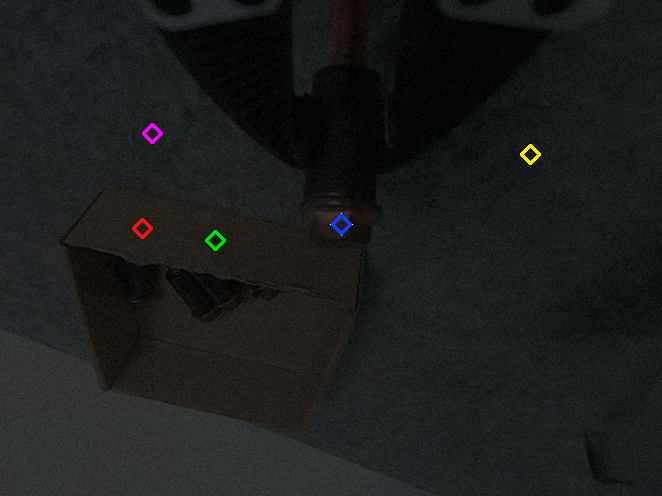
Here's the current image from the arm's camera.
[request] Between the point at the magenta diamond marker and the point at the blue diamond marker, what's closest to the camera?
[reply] the point at the blue diamond marker
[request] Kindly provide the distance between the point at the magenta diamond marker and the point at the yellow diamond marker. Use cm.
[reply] 18.1 cm
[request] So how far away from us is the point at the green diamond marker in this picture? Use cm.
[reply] 24.4 cm
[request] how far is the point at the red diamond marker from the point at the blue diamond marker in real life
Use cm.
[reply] 16.4 cm
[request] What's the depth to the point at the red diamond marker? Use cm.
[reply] 24.1 cm
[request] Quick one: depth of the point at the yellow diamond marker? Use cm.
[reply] 21.3 cm
